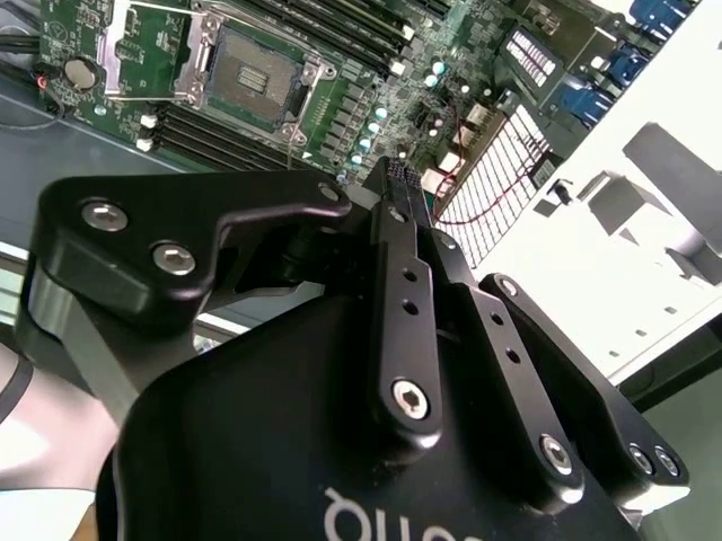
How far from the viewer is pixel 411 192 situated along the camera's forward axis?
0.155m

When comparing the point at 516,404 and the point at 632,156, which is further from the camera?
the point at 632,156

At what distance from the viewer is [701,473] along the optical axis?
1623mm

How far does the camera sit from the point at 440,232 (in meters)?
0.137

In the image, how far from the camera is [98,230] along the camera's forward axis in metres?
0.071

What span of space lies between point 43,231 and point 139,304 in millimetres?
19

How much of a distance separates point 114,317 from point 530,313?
0.319 ft

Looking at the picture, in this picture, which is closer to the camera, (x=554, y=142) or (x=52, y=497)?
(x=554, y=142)

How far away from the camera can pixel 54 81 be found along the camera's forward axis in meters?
0.325

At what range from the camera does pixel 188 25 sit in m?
0.288

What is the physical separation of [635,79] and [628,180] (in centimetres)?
22.7

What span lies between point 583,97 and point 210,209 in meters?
0.185

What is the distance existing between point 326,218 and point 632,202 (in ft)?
1.085

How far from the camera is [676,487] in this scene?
0.087m

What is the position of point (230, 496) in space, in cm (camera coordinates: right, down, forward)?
(-1.5, 2.8, 5.4)

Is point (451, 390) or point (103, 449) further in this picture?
point (103, 449)

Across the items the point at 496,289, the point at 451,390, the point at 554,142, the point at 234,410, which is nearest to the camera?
the point at 234,410

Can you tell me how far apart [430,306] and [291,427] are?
0.040 metres

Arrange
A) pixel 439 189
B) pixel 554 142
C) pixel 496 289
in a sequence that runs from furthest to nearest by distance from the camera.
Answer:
1. pixel 439 189
2. pixel 554 142
3. pixel 496 289

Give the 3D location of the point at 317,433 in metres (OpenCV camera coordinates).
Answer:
(-0.006, 0.024, 0.066)

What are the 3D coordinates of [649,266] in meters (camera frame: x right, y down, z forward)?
(0.284, -0.002, 0.432)

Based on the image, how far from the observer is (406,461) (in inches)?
2.65

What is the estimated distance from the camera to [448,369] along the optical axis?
92mm
